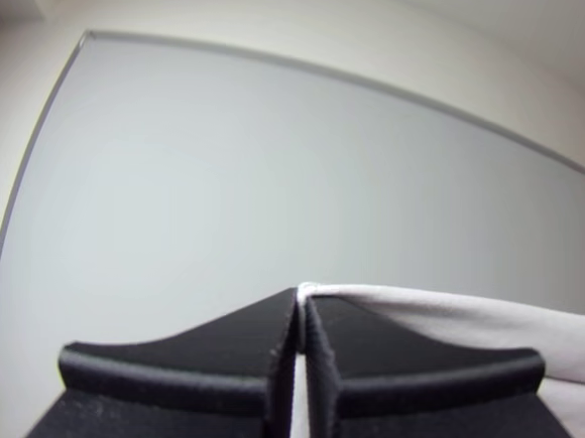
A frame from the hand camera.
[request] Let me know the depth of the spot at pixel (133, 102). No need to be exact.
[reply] The spot at pixel (133, 102) sits 75 cm from the camera.
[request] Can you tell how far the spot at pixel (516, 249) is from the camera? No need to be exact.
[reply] In this image, the depth of the spot at pixel (516, 249) is roughly 78 cm.
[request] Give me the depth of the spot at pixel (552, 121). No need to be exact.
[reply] Along the camera's viewing axis, the spot at pixel (552, 121) is 87 cm out.
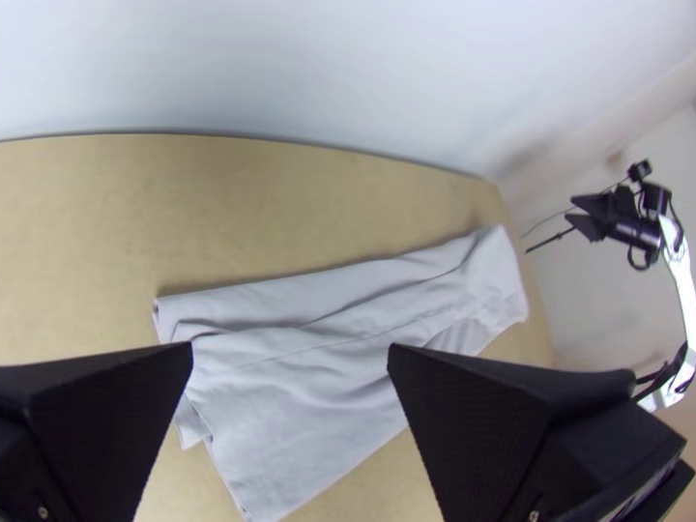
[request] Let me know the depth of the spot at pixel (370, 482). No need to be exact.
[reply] The spot at pixel (370, 482) sits 31 cm from the camera.
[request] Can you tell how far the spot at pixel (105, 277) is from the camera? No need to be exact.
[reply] In this image, the depth of the spot at pixel (105, 277) is roughly 22 cm.
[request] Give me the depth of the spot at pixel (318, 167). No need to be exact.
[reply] Along the camera's viewing axis, the spot at pixel (318, 167) is 43 cm out.
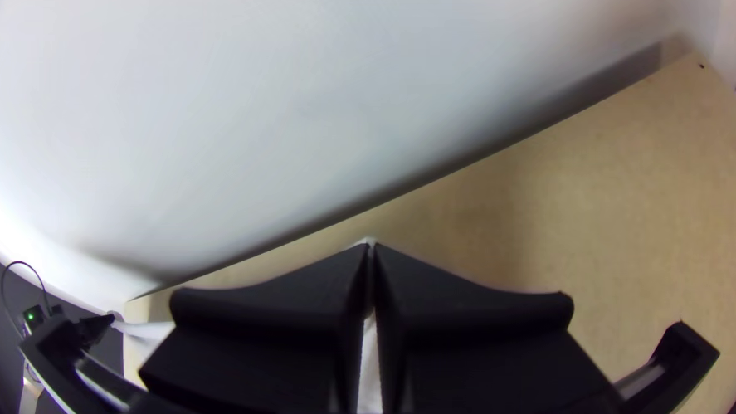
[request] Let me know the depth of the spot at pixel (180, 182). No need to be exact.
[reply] The spot at pixel (180, 182) sits 21 cm from the camera.
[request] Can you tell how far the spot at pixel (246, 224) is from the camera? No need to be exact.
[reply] In this image, the depth of the spot at pixel (246, 224) is roughly 28 cm.
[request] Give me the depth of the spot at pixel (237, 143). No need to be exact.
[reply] Along the camera's viewing axis, the spot at pixel (237, 143) is 19 cm out.
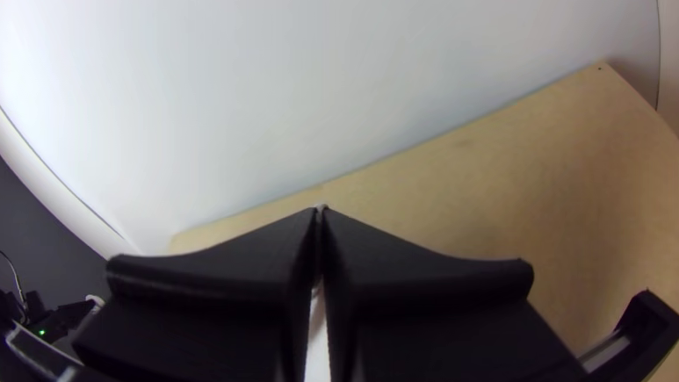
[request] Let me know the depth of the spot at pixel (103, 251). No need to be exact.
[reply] The spot at pixel (103, 251) sits 122 cm from the camera.
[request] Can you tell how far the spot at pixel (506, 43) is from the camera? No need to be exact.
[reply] In this image, the depth of the spot at pixel (506, 43) is roughly 39 cm.
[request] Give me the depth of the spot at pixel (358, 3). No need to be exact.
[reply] Along the camera's viewing axis, the spot at pixel (358, 3) is 36 cm out.
